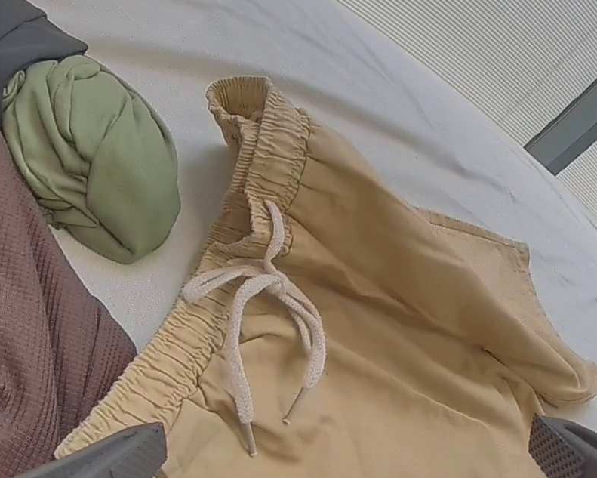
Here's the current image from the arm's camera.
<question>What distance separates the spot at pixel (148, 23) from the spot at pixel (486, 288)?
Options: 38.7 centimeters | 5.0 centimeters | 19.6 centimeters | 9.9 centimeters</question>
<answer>38.7 centimeters</answer>
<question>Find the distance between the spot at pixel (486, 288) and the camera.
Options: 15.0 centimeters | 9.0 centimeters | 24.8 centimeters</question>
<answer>24.8 centimeters</answer>
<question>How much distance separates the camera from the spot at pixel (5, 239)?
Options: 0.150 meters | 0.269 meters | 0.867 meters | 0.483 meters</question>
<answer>0.150 meters</answer>
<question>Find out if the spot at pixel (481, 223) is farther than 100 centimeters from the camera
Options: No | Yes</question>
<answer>No</answer>
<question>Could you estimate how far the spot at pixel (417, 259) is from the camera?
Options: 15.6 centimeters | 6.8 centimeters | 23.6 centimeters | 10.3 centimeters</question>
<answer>23.6 centimeters</answer>
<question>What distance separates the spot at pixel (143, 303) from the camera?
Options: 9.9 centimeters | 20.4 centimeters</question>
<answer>20.4 centimeters</answer>
